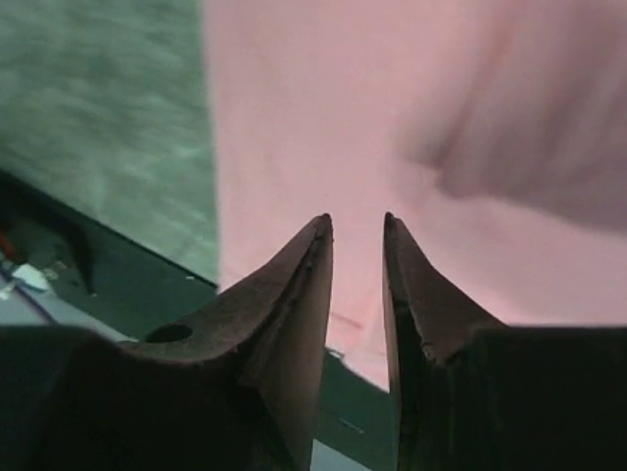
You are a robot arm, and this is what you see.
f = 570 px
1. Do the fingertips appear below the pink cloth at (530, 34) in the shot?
Yes.
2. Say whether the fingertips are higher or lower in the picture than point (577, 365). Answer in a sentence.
In the picture, the fingertips appear higher than point (577, 365).
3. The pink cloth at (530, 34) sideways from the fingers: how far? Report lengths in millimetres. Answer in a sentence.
Relative to the jaws, the side-to-side position of the pink cloth at (530, 34) is 40mm to the right.
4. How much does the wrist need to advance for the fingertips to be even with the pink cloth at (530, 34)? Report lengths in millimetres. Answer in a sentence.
Along where the gripper points, the separation between its tips and the pink cloth at (530, 34) is 23mm.
